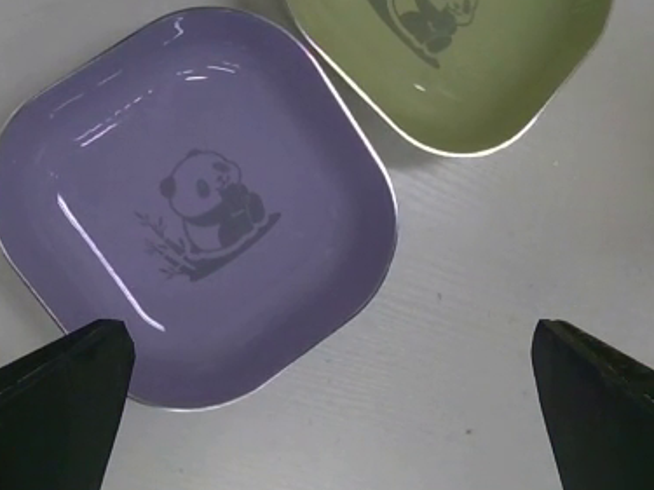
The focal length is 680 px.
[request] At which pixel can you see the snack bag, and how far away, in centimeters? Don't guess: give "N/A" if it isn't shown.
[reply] N/A
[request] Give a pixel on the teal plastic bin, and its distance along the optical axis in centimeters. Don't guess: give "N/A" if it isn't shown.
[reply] N/A
